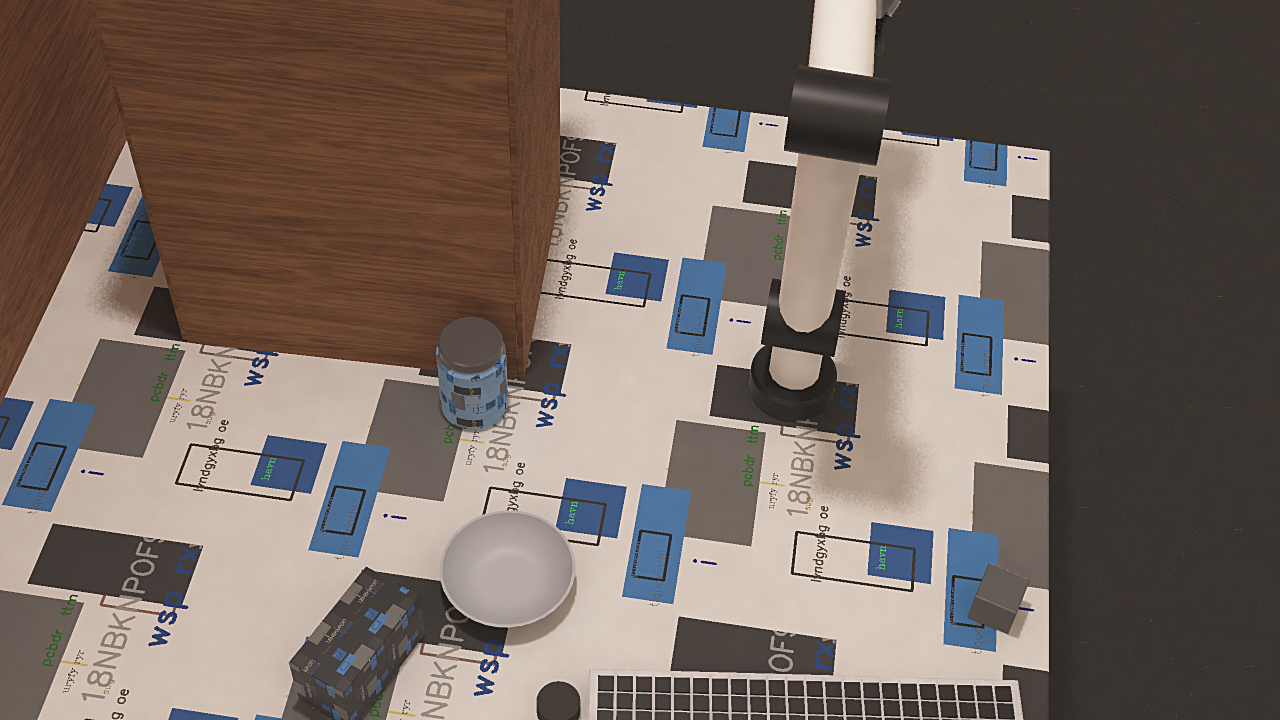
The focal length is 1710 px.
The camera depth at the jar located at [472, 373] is 1.8 m.
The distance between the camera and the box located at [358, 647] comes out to 1.7 m.
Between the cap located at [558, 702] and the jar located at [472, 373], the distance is 0.4 m.
